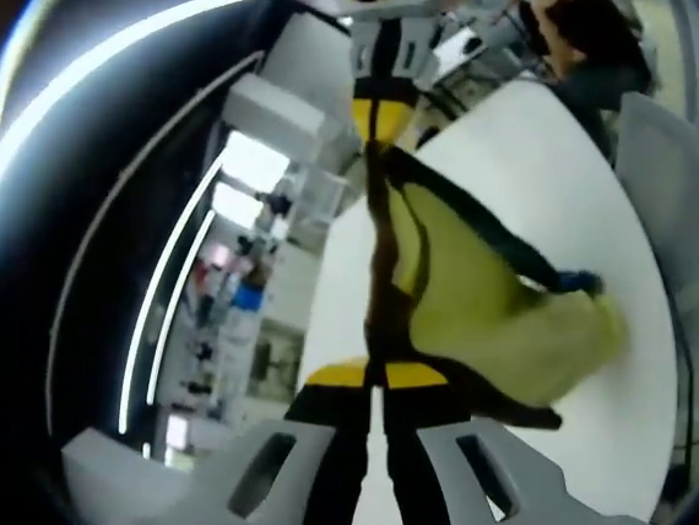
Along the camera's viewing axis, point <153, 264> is 3.92m out.
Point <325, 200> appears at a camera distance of 2.55m.
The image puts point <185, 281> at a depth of 5.09m.
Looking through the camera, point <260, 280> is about 2.48m away.
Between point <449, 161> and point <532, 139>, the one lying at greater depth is point <449, 161>.
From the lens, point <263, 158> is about 4.77m away.
